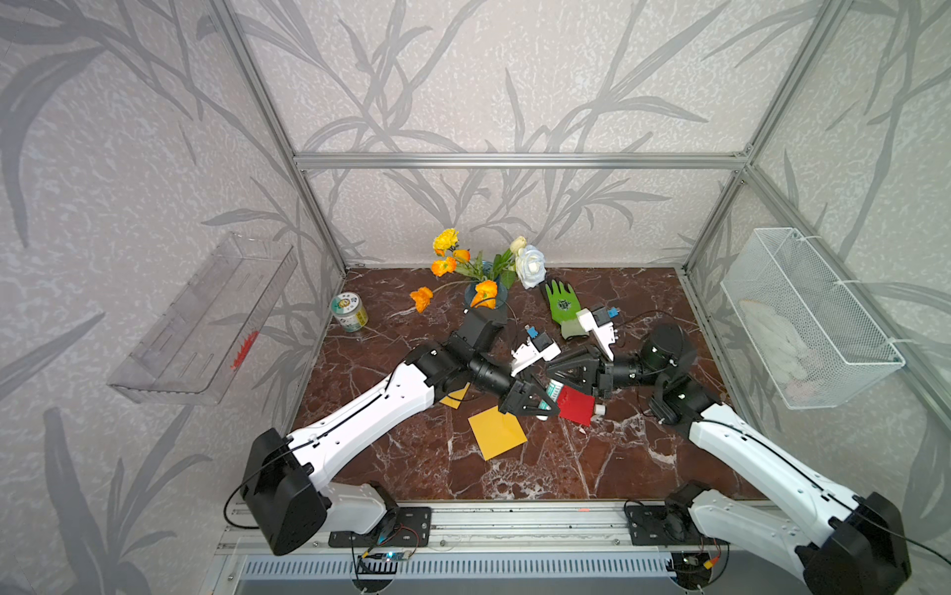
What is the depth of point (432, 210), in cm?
110.7
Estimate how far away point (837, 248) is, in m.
0.74
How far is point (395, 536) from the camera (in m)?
0.73
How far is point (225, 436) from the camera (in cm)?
75.6
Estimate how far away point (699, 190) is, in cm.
106.1
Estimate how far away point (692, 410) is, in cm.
54.7
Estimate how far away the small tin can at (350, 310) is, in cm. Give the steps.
Actual size ~ 11.9 cm
Endpoints: (337, 293), (362, 327)
Size in the image = sqrt((362 - 337)**2 + (327 - 293)**2) = 42 px
Focal length ~ 360 px
Distance from the camera = focal length * actual size / size in the image = 360 * 11.9 / 42 = 102.0 cm
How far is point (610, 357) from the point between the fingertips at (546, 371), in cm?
11.1
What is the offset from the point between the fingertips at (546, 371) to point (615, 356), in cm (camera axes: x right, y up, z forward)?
11.2, 3.0, -2.6
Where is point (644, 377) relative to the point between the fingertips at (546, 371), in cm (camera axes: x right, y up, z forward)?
15.9, -0.5, -2.6
